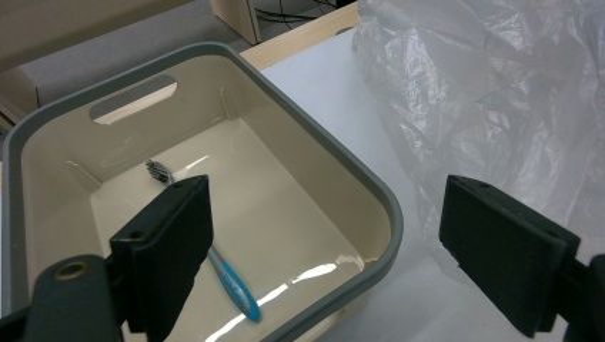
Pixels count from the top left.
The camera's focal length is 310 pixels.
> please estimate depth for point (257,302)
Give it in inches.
approximately 8.8 inches
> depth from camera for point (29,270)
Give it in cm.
approximately 17.8 centimeters
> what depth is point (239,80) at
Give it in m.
approximately 0.294 meters
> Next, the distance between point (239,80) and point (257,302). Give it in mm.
approximately 197 millimeters
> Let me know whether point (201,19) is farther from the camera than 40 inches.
yep
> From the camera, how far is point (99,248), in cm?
approximately 26.3 centimeters
